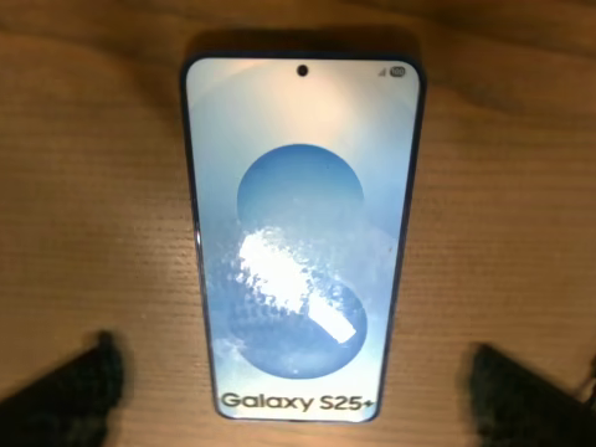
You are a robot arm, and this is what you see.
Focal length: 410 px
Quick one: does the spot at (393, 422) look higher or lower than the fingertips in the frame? lower
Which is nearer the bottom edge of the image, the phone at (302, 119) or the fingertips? the fingertips
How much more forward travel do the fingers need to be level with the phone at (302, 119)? 6.1cm
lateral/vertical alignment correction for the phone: 0.3cm to the right and 4.5cm up
